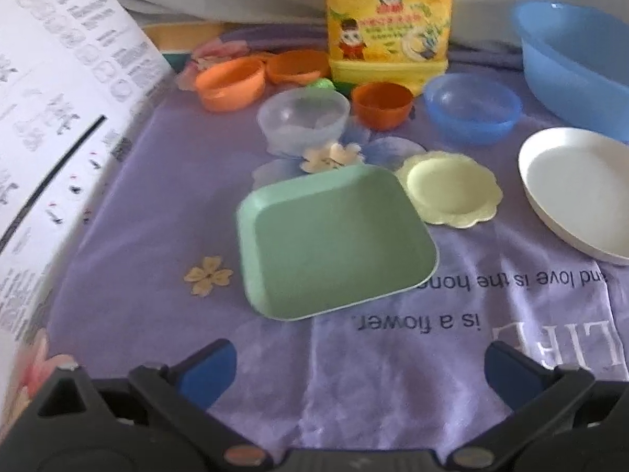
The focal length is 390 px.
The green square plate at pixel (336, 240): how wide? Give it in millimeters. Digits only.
143
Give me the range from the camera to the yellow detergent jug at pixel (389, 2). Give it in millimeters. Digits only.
367
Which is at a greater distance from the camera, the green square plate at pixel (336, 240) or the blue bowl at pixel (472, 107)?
blue bowl
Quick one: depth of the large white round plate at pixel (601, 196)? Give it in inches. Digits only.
13.1
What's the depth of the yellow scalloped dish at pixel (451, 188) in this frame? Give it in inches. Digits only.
13.4
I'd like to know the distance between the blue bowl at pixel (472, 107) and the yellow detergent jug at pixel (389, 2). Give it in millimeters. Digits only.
153
